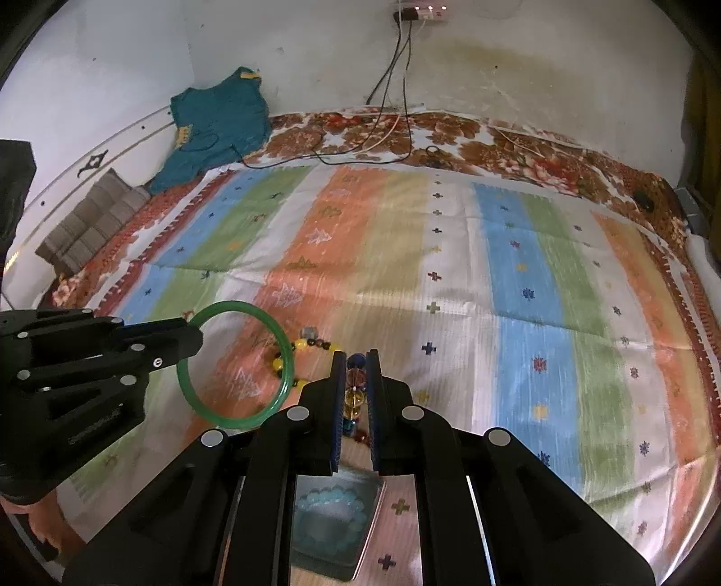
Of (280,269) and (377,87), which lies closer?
(280,269)

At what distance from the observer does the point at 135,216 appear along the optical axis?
22.65 inches

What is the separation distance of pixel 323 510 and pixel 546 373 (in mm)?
282

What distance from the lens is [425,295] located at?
35.1 centimetres

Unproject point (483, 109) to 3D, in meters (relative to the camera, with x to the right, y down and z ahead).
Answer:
(0.415, -0.620, 0.707)

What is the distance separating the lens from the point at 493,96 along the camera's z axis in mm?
659

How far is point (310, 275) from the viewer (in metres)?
0.387

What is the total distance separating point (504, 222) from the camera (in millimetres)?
460

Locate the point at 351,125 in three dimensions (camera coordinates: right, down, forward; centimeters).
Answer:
(-2.7, -54.9, 78.2)

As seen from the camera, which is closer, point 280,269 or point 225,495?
point 225,495

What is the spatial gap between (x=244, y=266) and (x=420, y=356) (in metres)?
0.290

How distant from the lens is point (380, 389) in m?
0.091

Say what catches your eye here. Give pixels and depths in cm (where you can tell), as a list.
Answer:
- teal garment [216, 122]: 74.3 cm
- multicoloured bead bracelet [354, 397]
- tin [360, 541]

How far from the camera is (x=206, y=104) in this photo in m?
0.770

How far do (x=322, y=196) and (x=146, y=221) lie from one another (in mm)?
492

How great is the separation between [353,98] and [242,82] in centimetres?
45.5

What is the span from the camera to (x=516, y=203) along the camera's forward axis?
510mm

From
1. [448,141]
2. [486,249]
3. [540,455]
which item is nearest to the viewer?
[540,455]
